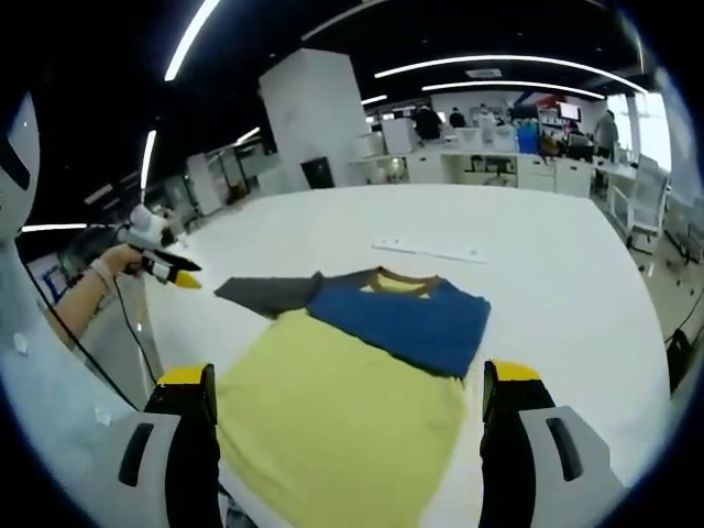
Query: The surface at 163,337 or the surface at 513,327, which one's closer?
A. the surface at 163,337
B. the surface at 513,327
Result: B
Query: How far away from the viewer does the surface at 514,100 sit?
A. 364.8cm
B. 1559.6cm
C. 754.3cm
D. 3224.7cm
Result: A
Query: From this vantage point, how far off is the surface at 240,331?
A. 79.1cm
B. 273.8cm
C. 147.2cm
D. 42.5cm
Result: D
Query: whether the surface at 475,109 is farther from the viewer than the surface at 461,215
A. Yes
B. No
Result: A
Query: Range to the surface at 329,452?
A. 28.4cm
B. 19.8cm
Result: B
